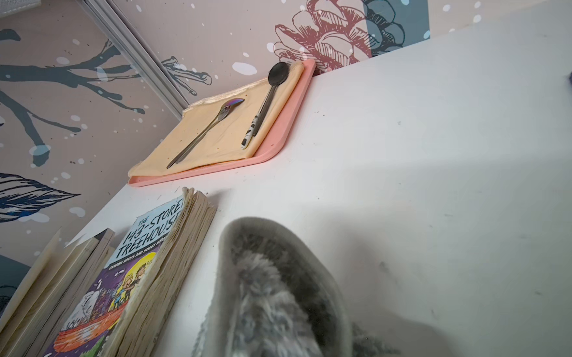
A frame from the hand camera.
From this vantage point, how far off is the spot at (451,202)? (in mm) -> 137
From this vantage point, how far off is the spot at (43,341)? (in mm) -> 224
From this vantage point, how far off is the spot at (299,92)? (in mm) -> 350
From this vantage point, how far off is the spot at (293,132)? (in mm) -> 289
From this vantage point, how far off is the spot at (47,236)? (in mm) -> 451
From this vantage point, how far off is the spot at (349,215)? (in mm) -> 164
